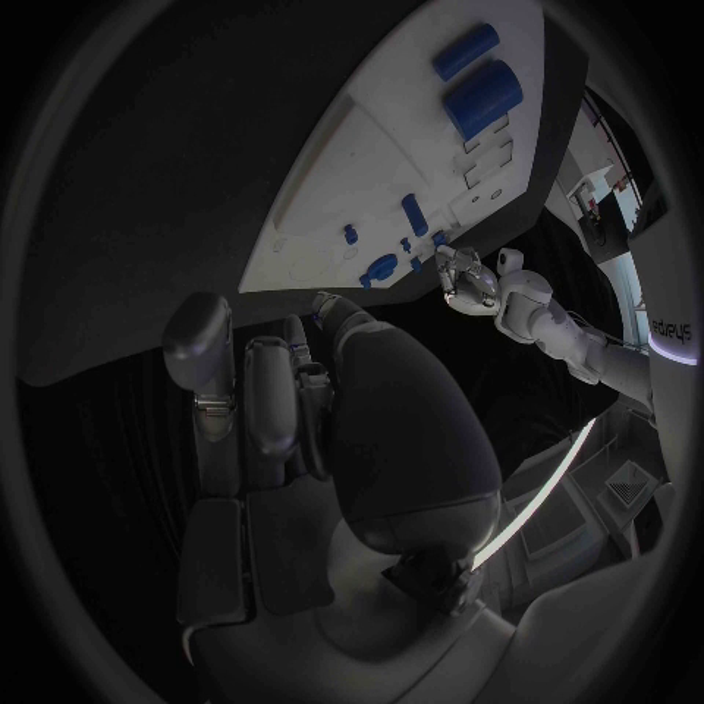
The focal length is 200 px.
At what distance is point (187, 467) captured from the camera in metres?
0.680

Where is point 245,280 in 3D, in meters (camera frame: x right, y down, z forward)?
(-0.122, -0.069, 0.216)

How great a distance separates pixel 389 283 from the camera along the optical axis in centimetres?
49.8

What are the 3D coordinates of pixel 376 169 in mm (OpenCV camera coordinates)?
(25, -119, 134)

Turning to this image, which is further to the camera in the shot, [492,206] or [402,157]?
[492,206]

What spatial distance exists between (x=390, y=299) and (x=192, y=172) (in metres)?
0.639

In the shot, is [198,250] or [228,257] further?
[228,257]

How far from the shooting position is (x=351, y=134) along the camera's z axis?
99mm

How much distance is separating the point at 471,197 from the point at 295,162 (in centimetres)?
26.4

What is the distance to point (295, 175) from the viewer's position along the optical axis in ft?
0.406

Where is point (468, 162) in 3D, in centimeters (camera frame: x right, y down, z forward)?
(12.8, -15.9, 14.7)

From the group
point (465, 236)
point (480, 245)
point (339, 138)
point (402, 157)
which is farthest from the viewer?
point (480, 245)

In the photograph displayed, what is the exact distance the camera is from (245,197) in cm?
13.0

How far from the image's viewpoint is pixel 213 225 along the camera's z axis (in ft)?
0.441

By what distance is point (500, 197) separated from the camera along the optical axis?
0.246 meters

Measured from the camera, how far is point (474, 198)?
23.4 centimetres

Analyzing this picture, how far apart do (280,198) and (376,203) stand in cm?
9.4

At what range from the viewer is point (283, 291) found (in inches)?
11.84

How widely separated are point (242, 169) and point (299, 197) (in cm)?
4.7

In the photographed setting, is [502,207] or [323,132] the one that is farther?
[502,207]

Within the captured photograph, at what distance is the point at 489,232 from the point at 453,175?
0.355 m

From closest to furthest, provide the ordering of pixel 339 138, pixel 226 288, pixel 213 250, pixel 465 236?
pixel 339 138, pixel 213 250, pixel 226 288, pixel 465 236

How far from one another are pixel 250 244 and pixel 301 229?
0.060 metres
